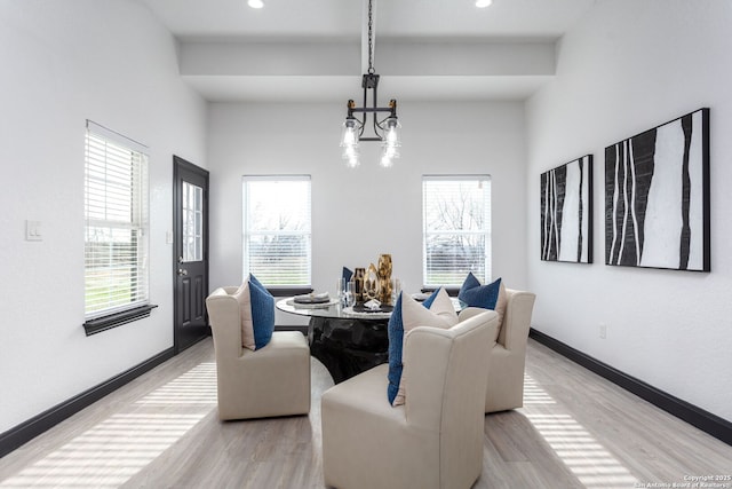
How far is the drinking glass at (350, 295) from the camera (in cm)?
277.1
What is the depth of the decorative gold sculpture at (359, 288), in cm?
279.5
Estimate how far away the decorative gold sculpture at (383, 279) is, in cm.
280.5
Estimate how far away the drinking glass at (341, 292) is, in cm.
288.9
